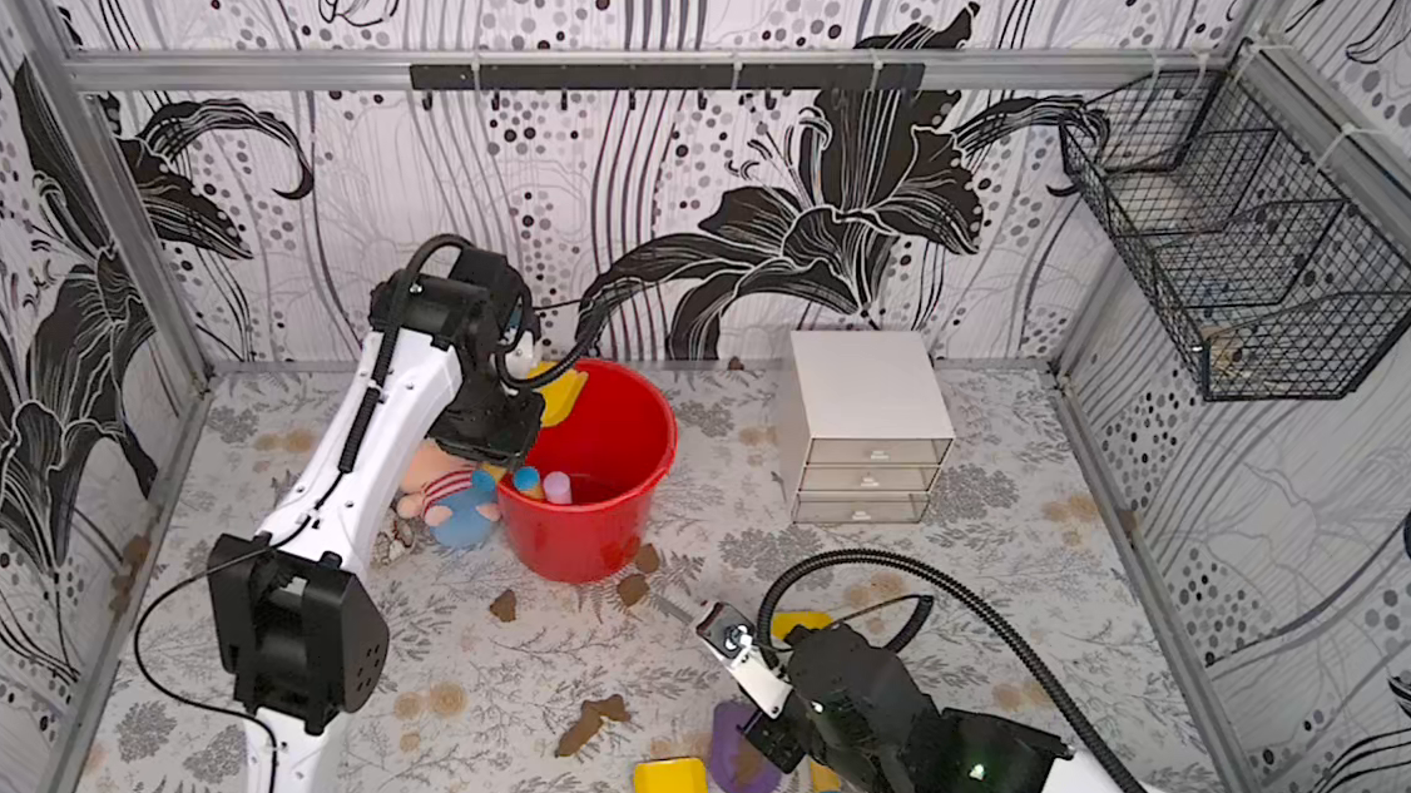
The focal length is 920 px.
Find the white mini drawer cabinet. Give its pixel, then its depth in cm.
(866, 430), 97.2 cm
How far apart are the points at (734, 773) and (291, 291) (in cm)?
78.8
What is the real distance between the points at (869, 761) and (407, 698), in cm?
51.1
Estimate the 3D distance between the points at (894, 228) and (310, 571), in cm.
85.3
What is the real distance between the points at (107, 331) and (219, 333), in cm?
18.1
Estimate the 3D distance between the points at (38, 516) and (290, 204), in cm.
43.9
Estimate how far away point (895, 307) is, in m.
1.214
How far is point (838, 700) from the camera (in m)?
0.575
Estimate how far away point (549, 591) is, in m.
1.014
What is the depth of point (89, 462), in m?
1.023
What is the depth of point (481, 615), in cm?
100.0
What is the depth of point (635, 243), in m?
1.135
